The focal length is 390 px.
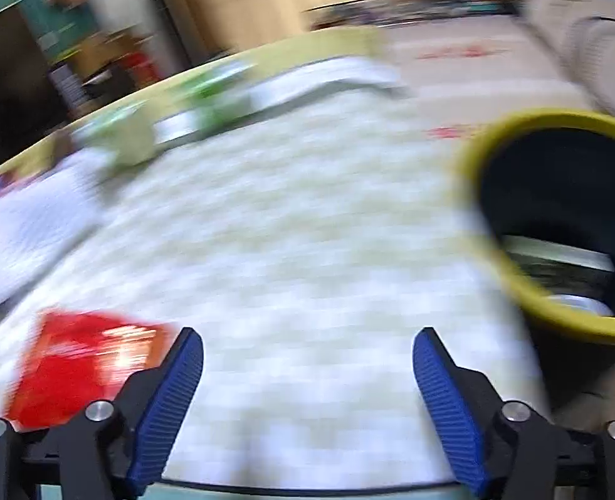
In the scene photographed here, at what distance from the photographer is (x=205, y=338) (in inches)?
6.99

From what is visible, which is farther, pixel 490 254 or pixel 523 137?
pixel 523 137

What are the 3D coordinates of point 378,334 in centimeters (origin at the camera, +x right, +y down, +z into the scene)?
(2.9, 3.5, 15.4)

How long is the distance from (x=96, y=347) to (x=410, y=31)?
217.7 centimetres

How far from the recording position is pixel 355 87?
0.969 ft

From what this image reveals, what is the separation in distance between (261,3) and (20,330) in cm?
283.9

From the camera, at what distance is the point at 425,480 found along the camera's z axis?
10.9 cm

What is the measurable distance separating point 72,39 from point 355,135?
2647mm

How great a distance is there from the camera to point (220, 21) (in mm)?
2483

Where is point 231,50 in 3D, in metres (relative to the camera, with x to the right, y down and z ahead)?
(-0.580, -1.505, 2.603)

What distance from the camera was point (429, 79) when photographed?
1378 mm

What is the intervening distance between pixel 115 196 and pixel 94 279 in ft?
0.32

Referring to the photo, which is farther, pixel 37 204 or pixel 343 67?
pixel 343 67

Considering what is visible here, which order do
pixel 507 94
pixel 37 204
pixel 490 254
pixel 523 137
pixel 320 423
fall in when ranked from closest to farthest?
pixel 320 423
pixel 490 254
pixel 37 204
pixel 523 137
pixel 507 94

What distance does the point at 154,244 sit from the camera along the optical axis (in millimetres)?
240

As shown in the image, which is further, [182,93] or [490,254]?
[182,93]

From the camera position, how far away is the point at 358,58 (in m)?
0.33

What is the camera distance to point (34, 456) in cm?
5.9

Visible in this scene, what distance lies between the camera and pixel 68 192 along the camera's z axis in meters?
0.27

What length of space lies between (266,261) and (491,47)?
181.5 cm

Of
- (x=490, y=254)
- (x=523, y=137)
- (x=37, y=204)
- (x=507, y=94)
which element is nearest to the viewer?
(x=490, y=254)

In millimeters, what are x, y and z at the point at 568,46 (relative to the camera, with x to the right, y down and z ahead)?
(960, -737, 1022)

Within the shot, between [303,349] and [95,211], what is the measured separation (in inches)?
8.61
